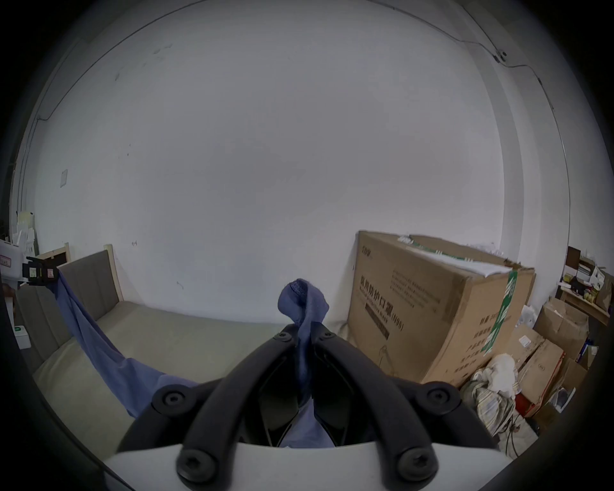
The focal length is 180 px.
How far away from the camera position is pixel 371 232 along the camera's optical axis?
806mm

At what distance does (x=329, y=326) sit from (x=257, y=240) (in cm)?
56.8

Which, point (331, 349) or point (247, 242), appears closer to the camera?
point (331, 349)

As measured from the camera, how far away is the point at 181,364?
1.618 ft

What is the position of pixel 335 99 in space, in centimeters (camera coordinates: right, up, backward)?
(13.8, 72.2, -70.0)

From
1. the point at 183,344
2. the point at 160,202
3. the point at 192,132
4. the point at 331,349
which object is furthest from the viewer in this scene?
the point at 160,202

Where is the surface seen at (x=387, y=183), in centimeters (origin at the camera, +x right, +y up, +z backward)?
(39.5, 30.6, -80.7)

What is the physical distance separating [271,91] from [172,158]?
23.65 inches

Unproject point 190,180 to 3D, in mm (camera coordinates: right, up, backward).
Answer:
(-566, 318, -731)

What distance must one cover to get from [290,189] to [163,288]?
2.989 feet

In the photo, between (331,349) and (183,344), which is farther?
(183,344)

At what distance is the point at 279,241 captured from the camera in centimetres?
83.0

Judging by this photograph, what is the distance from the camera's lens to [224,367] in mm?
541

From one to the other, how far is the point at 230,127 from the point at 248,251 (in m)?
0.607

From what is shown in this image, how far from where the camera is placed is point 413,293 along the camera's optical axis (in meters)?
0.408

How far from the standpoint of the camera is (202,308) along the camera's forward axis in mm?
863

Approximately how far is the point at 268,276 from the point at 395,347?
628 millimetres

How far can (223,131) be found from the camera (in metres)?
0.695

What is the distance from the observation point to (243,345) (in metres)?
0.686

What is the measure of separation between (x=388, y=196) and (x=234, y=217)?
2.452 feet

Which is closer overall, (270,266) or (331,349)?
(331,349)

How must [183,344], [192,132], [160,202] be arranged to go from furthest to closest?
[160,202] > [192,132] > [183,344]

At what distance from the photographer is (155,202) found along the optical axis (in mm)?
728
